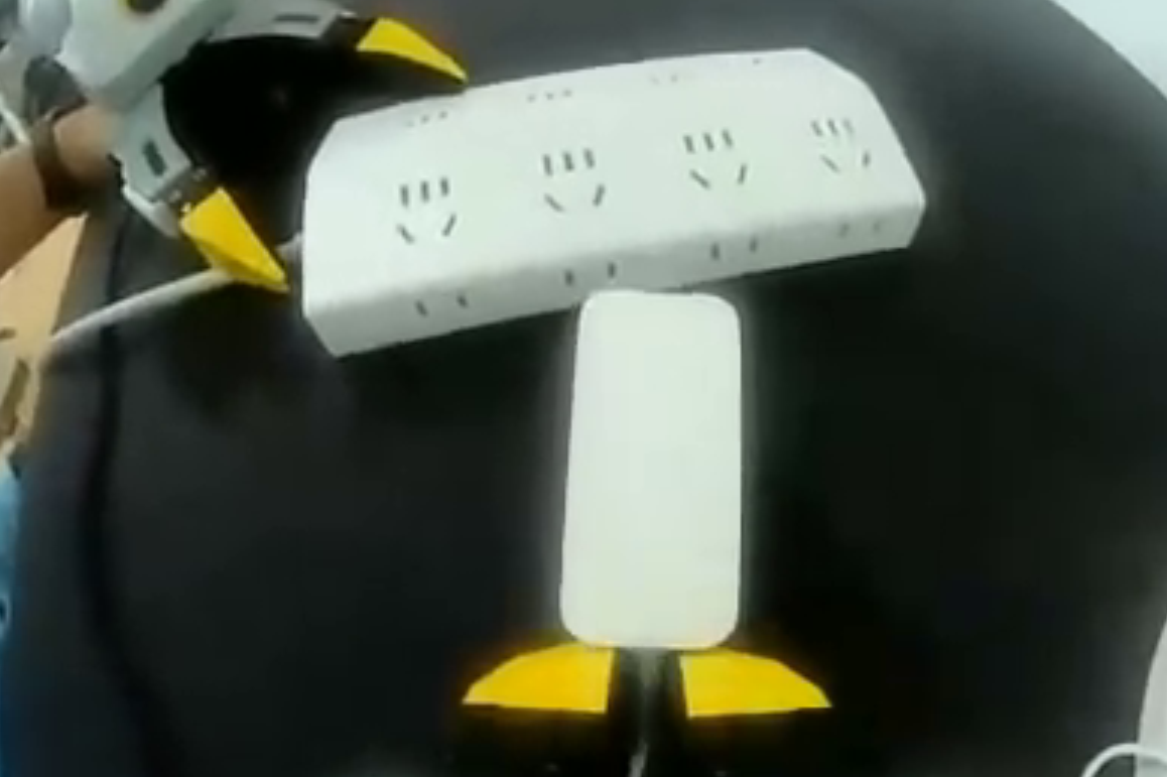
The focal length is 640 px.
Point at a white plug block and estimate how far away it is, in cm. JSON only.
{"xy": [654, 494], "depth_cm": 11.1}
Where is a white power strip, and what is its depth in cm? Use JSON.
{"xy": [485, 207], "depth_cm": 18.2}
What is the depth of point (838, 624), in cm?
14.4
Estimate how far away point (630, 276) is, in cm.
19.0
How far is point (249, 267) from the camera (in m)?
0.176
